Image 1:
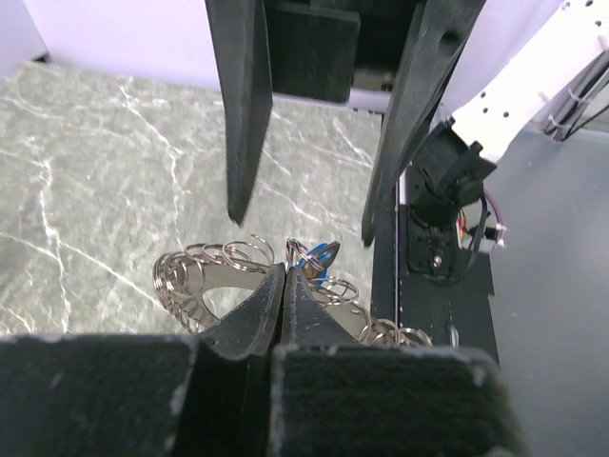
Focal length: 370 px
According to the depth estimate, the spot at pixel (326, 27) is 15.5cm from the camera.
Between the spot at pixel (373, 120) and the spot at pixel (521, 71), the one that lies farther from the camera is the spot at pixel (373, 120).
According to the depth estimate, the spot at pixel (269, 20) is 15.6cm from the camera.
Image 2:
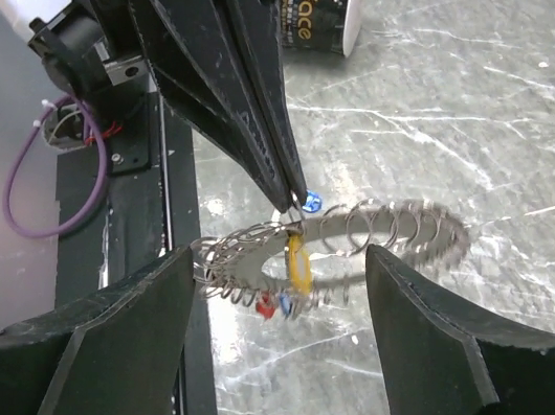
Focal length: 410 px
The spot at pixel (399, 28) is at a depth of 53.1cm.
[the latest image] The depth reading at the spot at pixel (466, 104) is 46.8cm.
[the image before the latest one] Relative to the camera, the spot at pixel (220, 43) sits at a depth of 13.3cm.
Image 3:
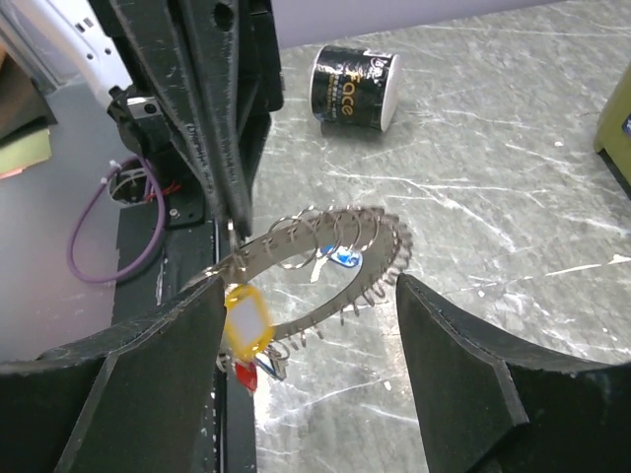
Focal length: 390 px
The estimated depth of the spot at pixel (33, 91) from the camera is 65.0cm.
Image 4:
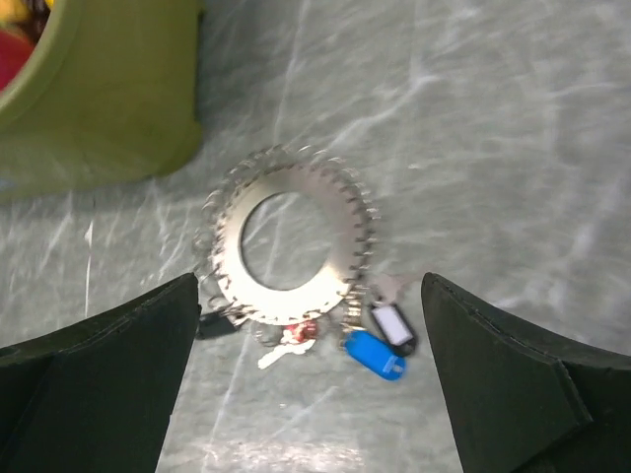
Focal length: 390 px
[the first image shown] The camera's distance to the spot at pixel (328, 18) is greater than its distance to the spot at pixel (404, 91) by 2.2cm.
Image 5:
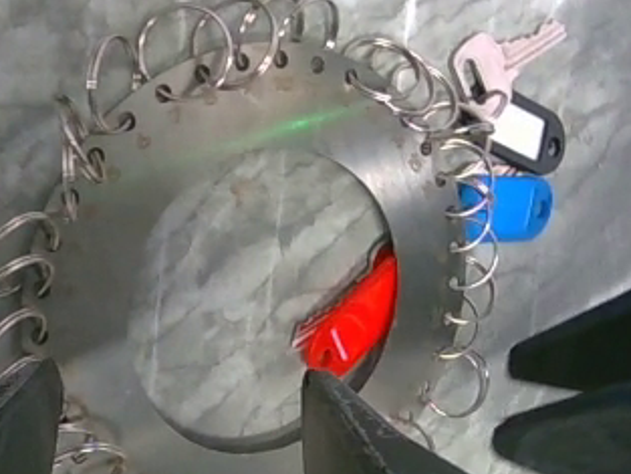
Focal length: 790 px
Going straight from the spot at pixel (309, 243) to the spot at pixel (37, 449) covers 11.8cm.
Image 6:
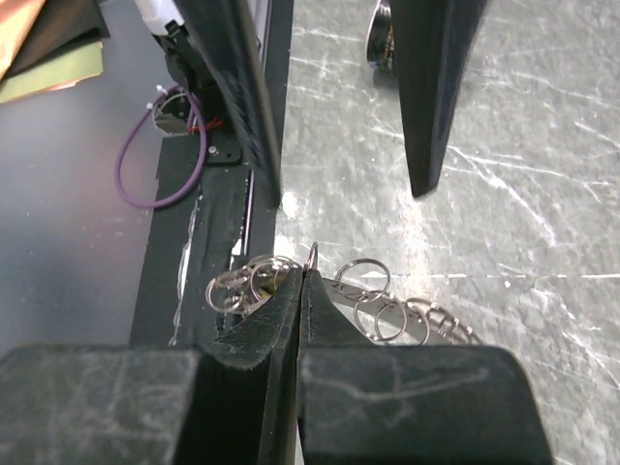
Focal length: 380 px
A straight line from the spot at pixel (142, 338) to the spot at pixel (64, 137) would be 33.4cm long.
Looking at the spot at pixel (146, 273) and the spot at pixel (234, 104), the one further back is the spot at pixel (146, 273).
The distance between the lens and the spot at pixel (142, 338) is 41.8cm.
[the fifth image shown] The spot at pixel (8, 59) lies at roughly 17.1cm from the camera.
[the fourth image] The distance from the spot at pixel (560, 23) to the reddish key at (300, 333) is 32.0cm.
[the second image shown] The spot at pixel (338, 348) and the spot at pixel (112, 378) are 31.7cm apart.
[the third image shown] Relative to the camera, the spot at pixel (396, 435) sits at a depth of 35.4cm.
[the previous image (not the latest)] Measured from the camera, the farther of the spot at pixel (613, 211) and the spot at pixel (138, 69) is the spot at pixel (613, 211).
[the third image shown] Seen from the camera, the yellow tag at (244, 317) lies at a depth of 16.8cm.
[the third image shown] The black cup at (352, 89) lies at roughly 49.3cm from the camera.
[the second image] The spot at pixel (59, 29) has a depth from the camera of 38.8cm.
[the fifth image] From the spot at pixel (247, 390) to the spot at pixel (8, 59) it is 11.1cm.
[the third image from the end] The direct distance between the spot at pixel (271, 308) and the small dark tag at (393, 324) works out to 10.2cm.
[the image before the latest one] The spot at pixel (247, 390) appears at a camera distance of 22.4cm.
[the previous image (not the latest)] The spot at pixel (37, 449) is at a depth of 12.6cm.
